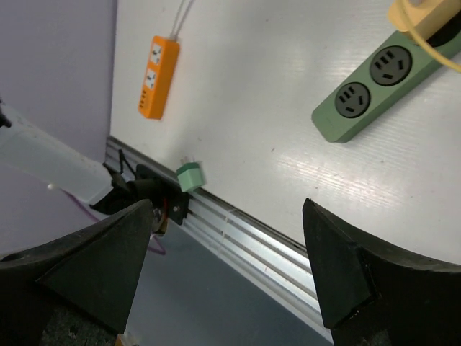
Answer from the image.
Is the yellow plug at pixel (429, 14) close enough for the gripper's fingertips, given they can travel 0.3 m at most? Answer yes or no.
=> Yes
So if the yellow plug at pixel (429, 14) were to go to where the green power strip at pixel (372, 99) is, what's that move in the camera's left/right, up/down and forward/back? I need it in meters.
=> Left by 0.008 m, down by 0.043 m, forward by 0.072 m
